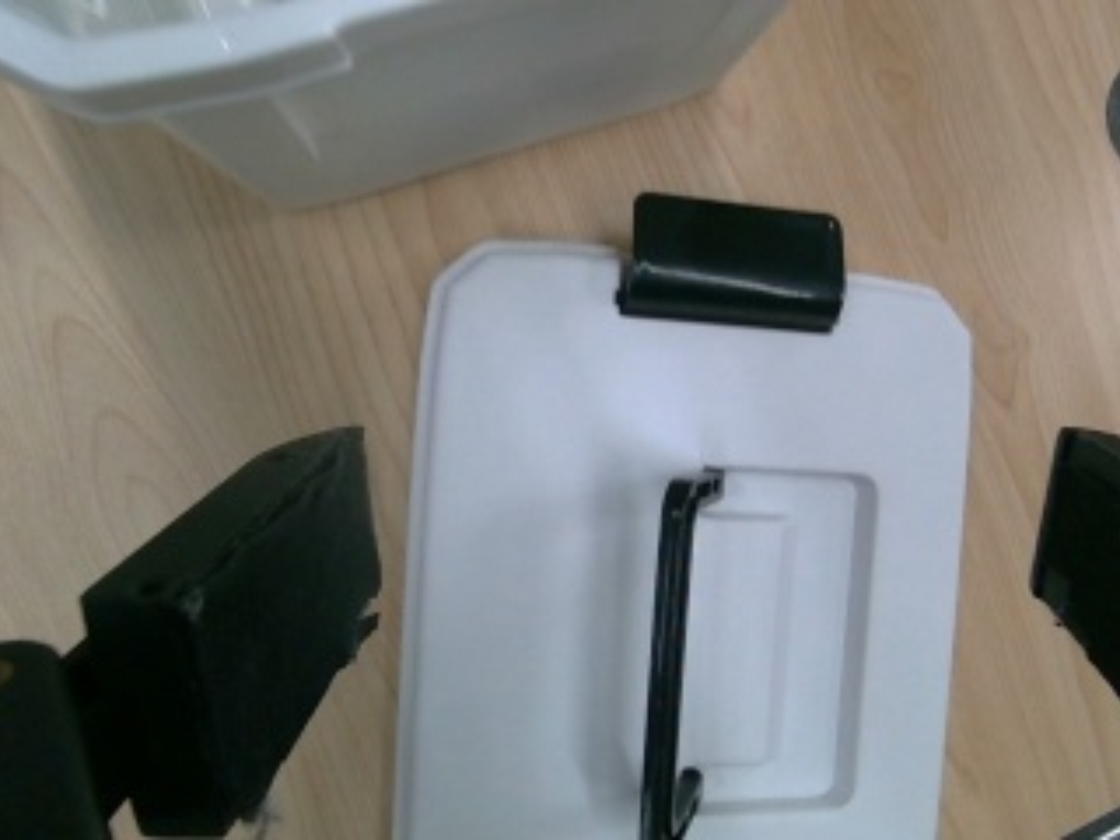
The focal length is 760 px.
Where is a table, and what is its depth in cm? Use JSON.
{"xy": [92, 351], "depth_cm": 22.6}
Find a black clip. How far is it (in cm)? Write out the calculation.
Pixel: (733, 264)
Edges: (631, 253), (840, 272)
Size in the image = √((840 − 631)² + (272 − 253)²) = 210 px
Physical size ≈ 6.3 cm
Depth = focal length × physical size ÷ size in the image = 760 × 6.3 ÷ 210 = 22.8 cm
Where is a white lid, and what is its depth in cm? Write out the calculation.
Pixel: (547, 579)
Edges: (412, 536), (957, 572)
Size in the image = √((957 − 412)² + (572 − 536)²) = 546 px
Physical size ≈ 17.5 cm
Depth = focal length × physical size ÷ size in the image = 760 × 17.5 ÷ 546 = 24.4 cm
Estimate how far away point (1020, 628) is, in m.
0.288
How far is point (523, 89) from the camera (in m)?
0.187
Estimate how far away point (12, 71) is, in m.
0.106
